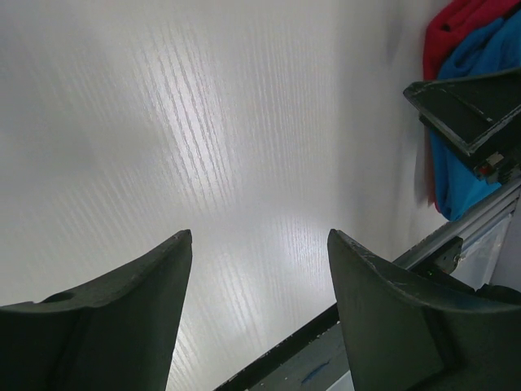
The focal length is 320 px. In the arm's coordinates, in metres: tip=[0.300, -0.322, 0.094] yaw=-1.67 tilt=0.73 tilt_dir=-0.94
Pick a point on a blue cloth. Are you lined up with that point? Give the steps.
Blue cloth: at (491, 49)
Spot straight below the gripper: (191, 182)
Error right in the image ≈ 0.257 m
Error up in the image ≈ 0.079 m
Image right, in the arm's axes = (cos(yaw), sin(yaw)) = (cos(-1.67), sin(-1.67)) = (-0.099, -0.995)
Image up, in the arm's axes = (-sin(yaw), cos(yaw)) = (0.995, -0.099)
Move = error right × image right + error up × image up = 0.257 × (-0.099, -0.995) + 0.079 × (0.995, -0.099) = (0.053, -0.264) m
New position = tip + move = (0.300, -0.322) + (0.053, -0.264) = (0.353, -0.586) m
Length of the move = √(0.053² + (-0.264)²) = 0.269 m
Lined up (within 0.02 m)? 0.269 ≥ 0.02, so no
